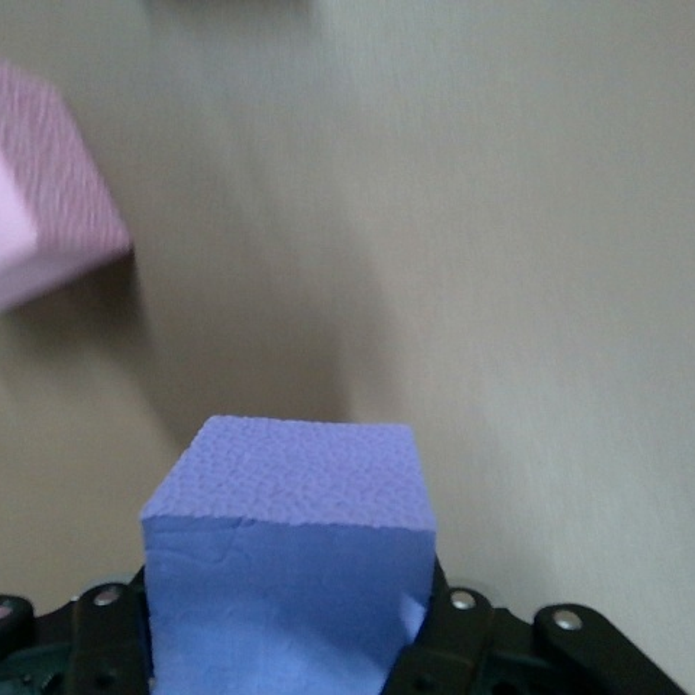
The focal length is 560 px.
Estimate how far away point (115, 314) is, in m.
0.216
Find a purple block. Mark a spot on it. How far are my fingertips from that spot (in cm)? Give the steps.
Where the fingertips would meet: at (300, 565), depth ≈ 16.4 cm
Purple block: at (288, 529), depth ≈ 11.3 cm
Forward = object depth − fingertip depth = 11.3 − 16.4 = -5.1 cm
Right of the fingertips ≈ 0.1 cm
Down from the fingertips ≈ -2.7 cm
Distance = √(forward² + right² + down²) = √((-5.1)² + 0.1² + (-2.7)²) = 5.8 cm
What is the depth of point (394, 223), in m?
0.202
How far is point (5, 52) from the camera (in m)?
0.201
